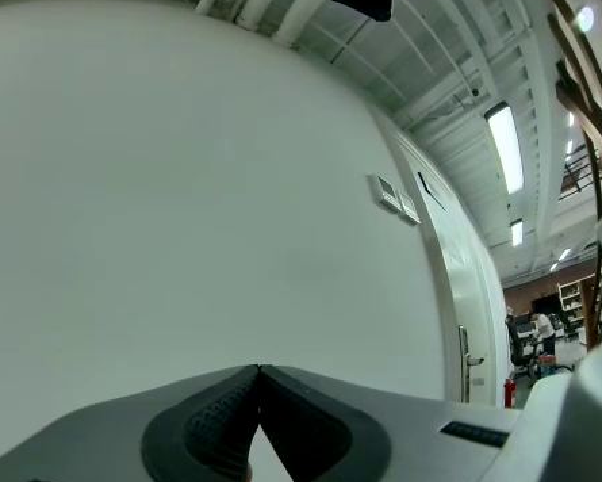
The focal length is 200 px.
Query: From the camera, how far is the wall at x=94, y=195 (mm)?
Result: 142 mm
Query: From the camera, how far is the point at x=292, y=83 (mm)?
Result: 541 mm
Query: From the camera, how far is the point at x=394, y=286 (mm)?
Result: 392 mm
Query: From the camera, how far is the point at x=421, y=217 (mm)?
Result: 666 mm
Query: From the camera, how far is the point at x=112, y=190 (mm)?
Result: 156 mm
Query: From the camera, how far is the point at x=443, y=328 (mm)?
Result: 507 mm
